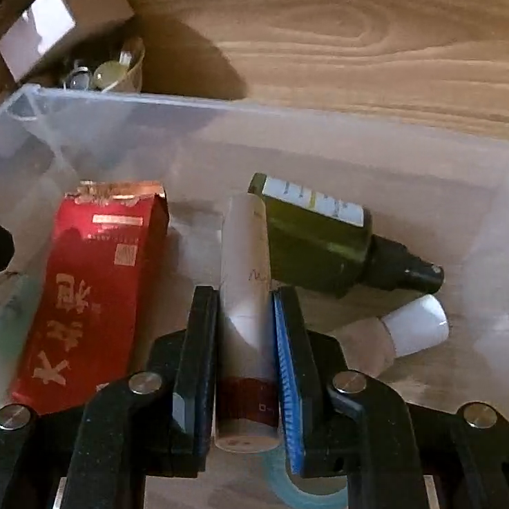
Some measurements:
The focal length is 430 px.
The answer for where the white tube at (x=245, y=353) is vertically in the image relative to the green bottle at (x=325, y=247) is down.
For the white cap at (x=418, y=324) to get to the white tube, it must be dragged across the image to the left.
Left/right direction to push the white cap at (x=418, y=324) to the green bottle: left.
